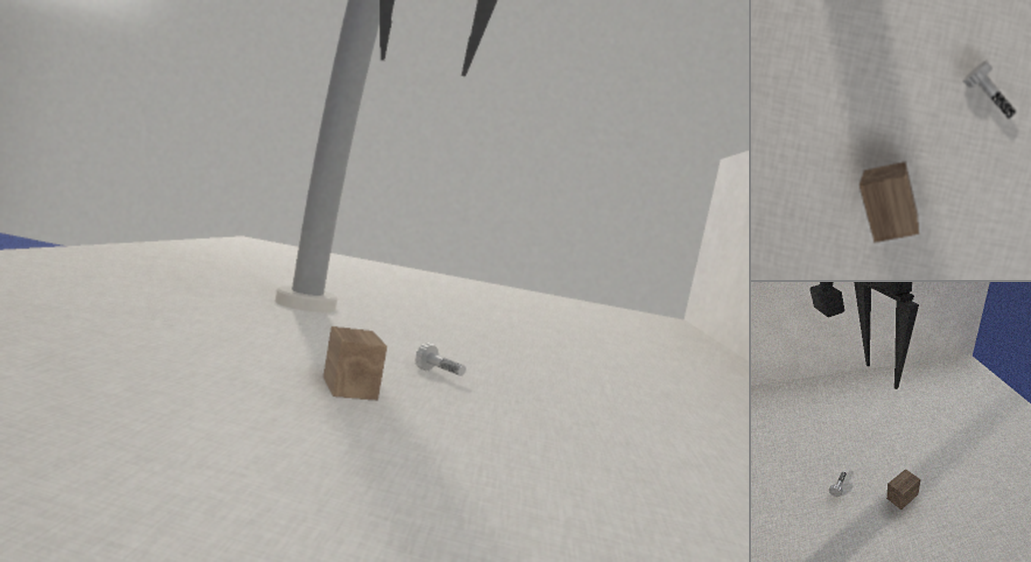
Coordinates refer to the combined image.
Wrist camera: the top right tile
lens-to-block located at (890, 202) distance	375 millimetres
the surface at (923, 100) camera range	408 millimetres
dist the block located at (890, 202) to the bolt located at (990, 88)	133 millimetres
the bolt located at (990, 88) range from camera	383 millimetres
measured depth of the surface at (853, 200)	429 millimetres
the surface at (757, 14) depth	397 millimetres
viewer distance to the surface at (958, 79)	403 millimetres
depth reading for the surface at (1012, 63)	398 millimetres
